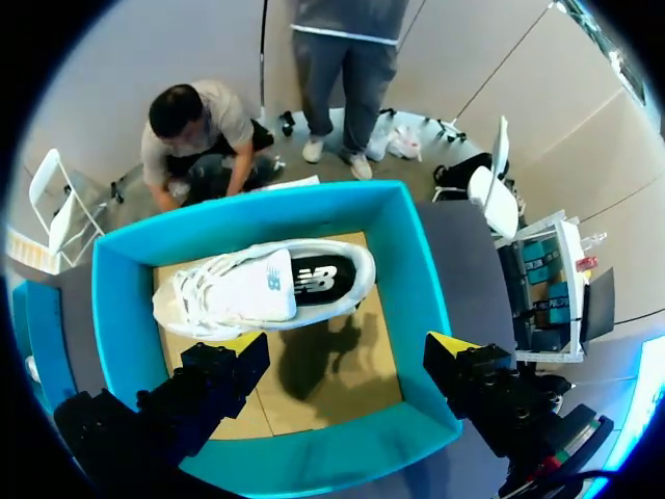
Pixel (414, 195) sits 138.3 cm from the camera.
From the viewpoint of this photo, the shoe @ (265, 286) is 19.0 cm away.
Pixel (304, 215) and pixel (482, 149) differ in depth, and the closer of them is pixel (304, 215).
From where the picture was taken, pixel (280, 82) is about 94.3 cm away.
